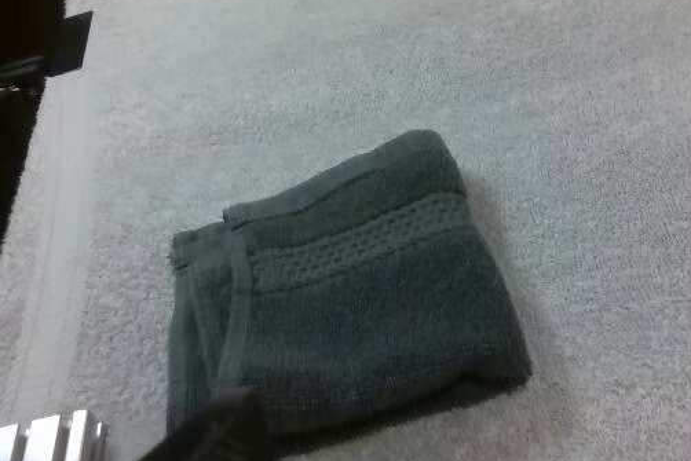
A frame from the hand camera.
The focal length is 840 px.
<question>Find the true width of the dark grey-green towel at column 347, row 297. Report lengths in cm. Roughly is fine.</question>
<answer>13 centimeters</answer>
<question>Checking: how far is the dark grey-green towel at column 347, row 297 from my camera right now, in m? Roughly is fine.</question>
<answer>0.34 meters</answer>
